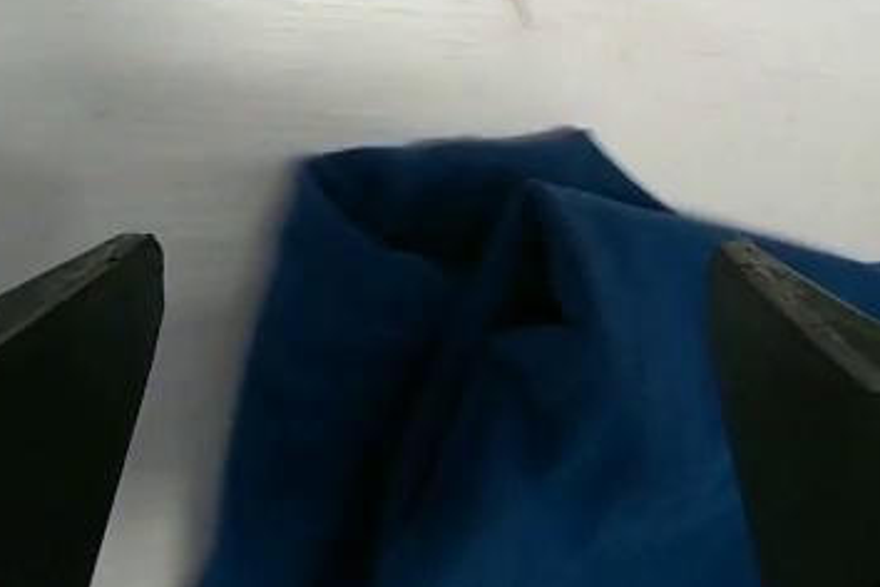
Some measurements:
1. In a straight line, how far is the blue cloth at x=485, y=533 from the fingertips? Roughly is fine.
roughly 9 centimeters
